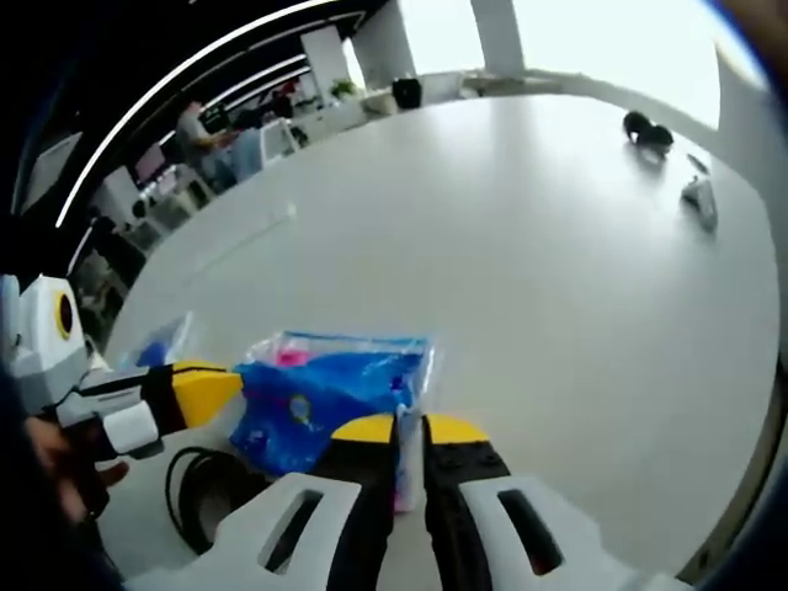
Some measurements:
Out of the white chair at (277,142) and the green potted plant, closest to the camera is the white chair.
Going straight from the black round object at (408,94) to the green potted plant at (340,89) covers 150 centimetres.
